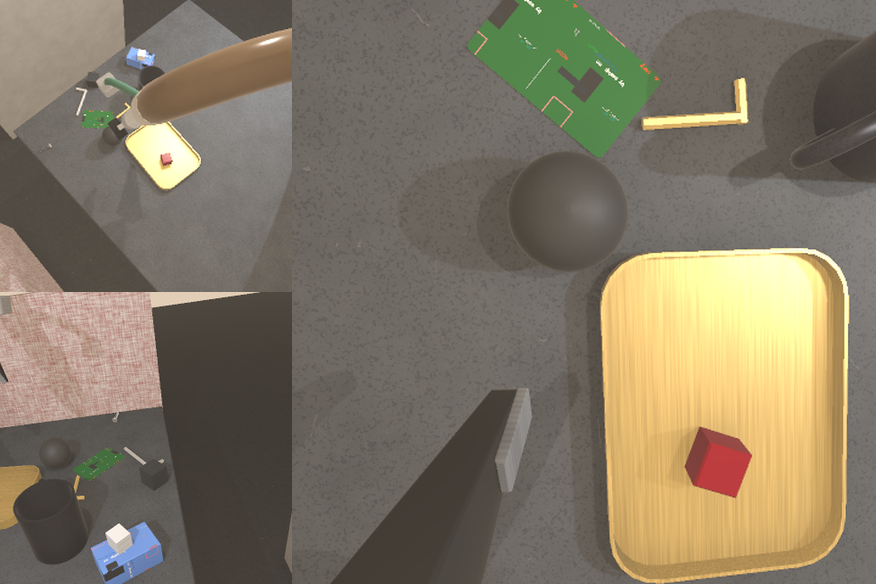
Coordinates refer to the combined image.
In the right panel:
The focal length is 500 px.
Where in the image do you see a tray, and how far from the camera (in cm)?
(733, 378), 27.5 cm

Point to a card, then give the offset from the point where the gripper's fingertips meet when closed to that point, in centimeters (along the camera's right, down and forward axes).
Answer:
(566,67), offset (-4.2, -14.0, 15.8)

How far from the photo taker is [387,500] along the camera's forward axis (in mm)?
284

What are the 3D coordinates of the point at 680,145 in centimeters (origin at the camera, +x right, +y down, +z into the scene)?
(5.3, -7.9, 26.5)

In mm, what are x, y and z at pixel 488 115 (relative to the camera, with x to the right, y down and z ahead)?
(-47, -90, 264)

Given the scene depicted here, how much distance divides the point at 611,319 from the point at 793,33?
185 millimetres

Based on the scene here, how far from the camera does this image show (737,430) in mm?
278

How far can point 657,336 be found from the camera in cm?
27.3

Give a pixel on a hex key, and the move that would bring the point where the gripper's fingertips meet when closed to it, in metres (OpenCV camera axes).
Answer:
(705, 117), offset (0.031, -0.116, 0.155)

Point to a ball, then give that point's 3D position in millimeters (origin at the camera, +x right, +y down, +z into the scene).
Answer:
(567,211), at (-6, -34, 212)

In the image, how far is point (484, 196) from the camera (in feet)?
0.879

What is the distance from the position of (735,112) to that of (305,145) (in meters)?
0.218

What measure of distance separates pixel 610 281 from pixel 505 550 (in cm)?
16.4

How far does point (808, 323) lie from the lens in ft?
0.893

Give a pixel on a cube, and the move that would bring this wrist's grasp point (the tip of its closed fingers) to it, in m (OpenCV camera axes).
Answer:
(716, 462), offset (0.036, 0.066, 0.151)

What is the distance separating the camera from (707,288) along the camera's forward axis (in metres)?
0.270

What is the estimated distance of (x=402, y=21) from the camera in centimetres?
25.9

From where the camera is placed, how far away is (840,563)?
29.1 centimetres
